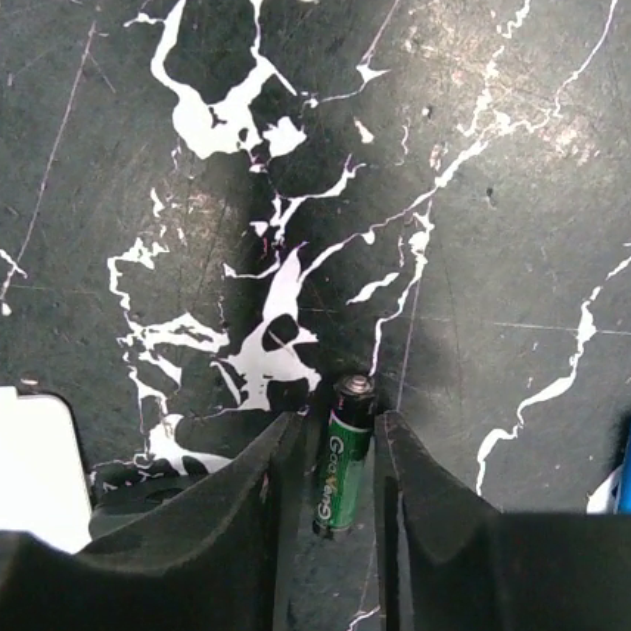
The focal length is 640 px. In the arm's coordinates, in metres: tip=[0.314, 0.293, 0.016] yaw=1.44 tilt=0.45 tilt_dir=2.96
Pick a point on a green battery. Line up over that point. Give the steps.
Green battery: pixel (342, 450)
Spot straight below the gripper: (334, 425)
Offset right in the picture ≈ 0.002 m
Offset up in the picture ≈ -0.005 m
Picture right, in the arm's axes = (cos(yaw), sin(yaw)) = (cos(1.44), sin(1.44)) = (0.130, 0.991)
Picture up, in the arm's axes = (-sin(yaw), cos(yaw)) = (-0.991, 0.130)
Move = offset right * picture right + offset up * picture up = 0.002 * (0.130, 0.991) + (-0.005) * (-0.991, 0.130) = (0.005, 0.001) m
New position = tip + move = (0.314, 0.293) + (0.005, 0.001) = (0.319, 0.294) m
Length of the move = sqrt(0.005^2 + 0.001^2) = 0.005 m
Already lined up (within 0.02 m)? 0.005 < 0.02, so yes
